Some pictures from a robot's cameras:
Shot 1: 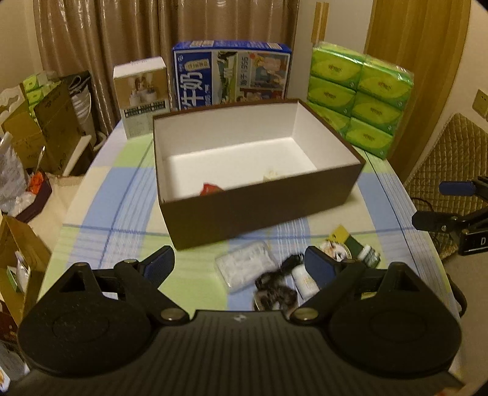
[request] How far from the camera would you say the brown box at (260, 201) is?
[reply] 12.7 inches
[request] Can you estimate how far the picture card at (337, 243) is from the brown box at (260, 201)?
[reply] 6.7 inches
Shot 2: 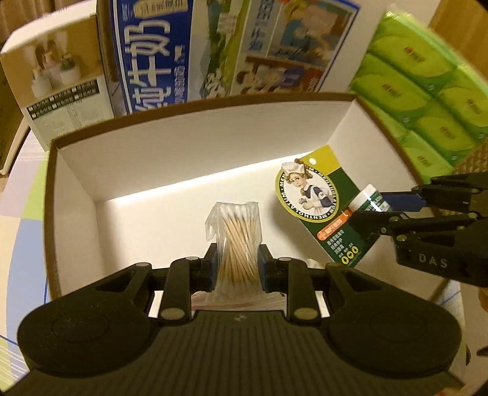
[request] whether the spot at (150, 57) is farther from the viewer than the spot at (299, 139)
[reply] No
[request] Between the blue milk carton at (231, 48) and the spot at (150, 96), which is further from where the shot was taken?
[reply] The spot at (150, 96)
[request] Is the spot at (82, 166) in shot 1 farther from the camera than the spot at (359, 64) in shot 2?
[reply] Yes
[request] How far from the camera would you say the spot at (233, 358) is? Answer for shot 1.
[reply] 1.7 inches
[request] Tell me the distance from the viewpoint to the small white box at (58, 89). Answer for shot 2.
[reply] 7.5 inches
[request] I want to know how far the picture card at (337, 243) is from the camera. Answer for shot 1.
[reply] 14.5 inches
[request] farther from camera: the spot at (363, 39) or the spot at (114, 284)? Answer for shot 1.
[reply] The spot at (363, 39)
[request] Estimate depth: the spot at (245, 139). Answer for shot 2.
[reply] 9.6 inches
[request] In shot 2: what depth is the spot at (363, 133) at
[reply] 10.0 inches
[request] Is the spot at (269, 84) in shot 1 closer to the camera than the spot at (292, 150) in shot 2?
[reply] No
